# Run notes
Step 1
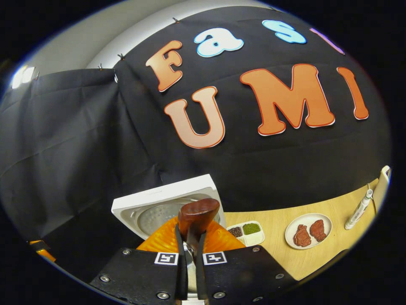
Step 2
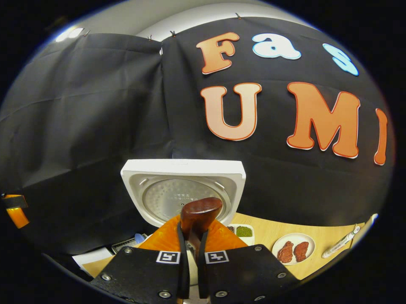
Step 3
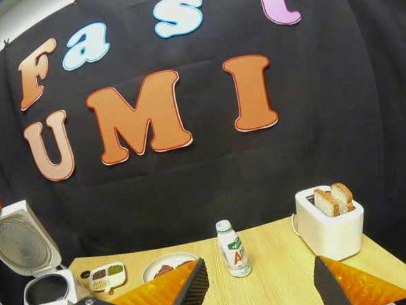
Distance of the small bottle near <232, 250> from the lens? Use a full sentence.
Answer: The range from the camera to the small bottle near <232, 250> is 480 millimetres.
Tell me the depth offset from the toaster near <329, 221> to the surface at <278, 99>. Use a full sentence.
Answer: Behind the toaster near <329, 221>, at a greater camera distance, sits the surface at <278, 99>, by 339 millimetres.
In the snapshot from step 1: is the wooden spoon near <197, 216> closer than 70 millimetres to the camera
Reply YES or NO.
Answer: NO
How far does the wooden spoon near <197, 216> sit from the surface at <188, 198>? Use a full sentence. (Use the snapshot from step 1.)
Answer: Measured point to point, the surface at <188, 198> and the wooden spoon near <197, 216> are 142 millimetres apart.
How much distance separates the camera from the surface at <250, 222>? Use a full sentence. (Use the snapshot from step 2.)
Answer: In camera coordinates, the surface at <250, 222> has a depth of 525 millimetres.
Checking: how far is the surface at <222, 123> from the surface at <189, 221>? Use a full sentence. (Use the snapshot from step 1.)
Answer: The surface at <189, 221> lies at a distance from the surface at <222, 123> of about 552 millimetres.
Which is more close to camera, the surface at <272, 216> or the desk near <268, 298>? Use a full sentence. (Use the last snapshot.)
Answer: Of the two, the surface at <272, 216> and the desk near <268, 298>, the one nearest the camera is the desk near <268, 298>.
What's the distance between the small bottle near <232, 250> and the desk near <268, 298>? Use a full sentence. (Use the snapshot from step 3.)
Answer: The Euclidean distance from the small bottle near <232, 250> to the desk near <268, 298> measures 162 millimetres.
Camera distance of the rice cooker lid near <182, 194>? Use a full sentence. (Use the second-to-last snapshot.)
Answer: The depth at the rice cooker lid near <182, 194> is 247 millimetres.
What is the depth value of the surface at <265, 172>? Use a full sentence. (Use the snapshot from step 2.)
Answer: From the lens, the surface at <265, 172> is about 590 millimetres away.
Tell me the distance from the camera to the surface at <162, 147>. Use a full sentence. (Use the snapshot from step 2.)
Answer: The distance between the lens and the surface at <162, 147> is 804 millimetres.
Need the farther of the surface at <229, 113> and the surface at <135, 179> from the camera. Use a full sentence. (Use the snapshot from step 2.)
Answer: Of the surface at <229, 113> and the surface at <135, 179>, the one with the larger depth is the surface at <229, 113>.
